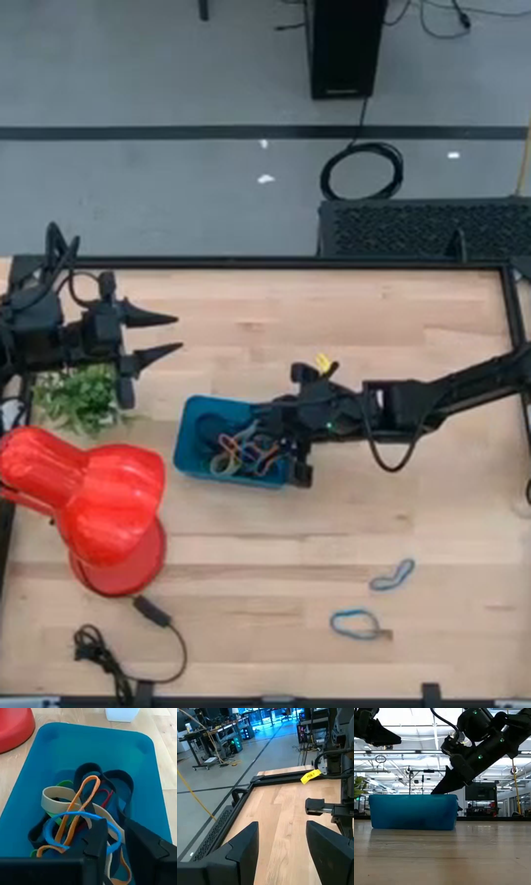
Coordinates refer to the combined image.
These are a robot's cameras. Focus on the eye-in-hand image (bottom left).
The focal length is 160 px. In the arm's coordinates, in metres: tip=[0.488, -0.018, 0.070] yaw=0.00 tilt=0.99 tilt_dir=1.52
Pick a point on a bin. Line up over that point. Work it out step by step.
Bin: at (35, 777)
Where the gripper would land: (104, 856)
Error right in the picture ~ -0.075 m
Error up in the picture ~ 0.063 m
Picture right, in the arm's axes = (cos(yaw), sin(yaw)) = (cos(0.00), sin(0.00)) = (1.000, 0.000)
Picture up, in the arm's axes = (-sin(yaw), cos(yaw)) = (0.000, 1.000)
Move = error right * picture right + error up * picture up = -0.075 * (1.000, 0.000) + 0.063 * (0.000, 1.000) = (-0.075, 0.063) m
Target = tip + move = (0.488, -0.018) + (-0.075, 0.063) = (0.413, 0.045) m
Distance to move = sqrt((-0.075)**2 + 0.063**2) = 0.098 m
Lined up to begin with (within 0.02 m)? 0.098 >= 0.02, so no
